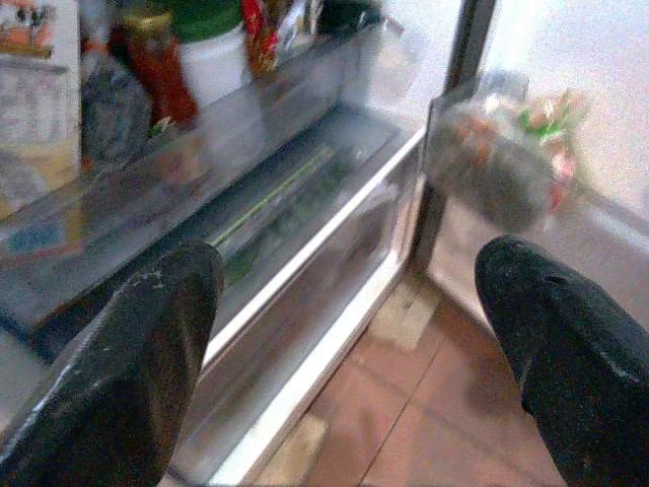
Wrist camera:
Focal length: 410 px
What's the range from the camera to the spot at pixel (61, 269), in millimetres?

344 mm.

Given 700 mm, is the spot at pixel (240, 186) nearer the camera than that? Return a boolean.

True

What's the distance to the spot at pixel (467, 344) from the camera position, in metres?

0.807 m.

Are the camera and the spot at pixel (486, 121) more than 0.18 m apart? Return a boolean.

True

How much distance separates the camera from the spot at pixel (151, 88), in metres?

0.355 m.

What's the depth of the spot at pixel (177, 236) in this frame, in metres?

0.438 m.

